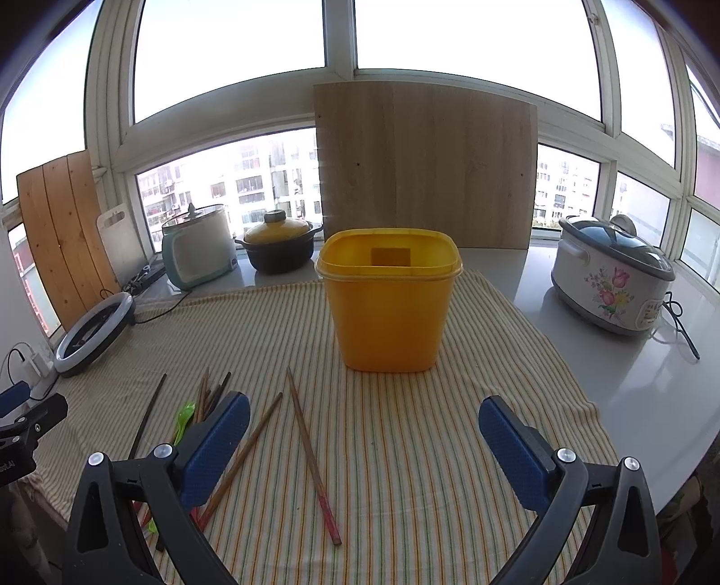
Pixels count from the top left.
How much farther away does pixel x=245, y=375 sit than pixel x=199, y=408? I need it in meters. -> 0.061 metres
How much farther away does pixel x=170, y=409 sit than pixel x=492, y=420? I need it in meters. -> 0.184 metres
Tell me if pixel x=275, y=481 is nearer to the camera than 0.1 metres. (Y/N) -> N
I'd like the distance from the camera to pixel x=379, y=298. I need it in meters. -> 0.255 metres
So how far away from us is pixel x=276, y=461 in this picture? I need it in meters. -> 0.233 metres
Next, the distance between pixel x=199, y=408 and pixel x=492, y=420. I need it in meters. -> 0.307 metres
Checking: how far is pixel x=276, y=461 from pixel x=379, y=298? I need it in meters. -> 0.188 metres
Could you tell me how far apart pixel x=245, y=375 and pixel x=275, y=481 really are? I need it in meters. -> 0.156 metres
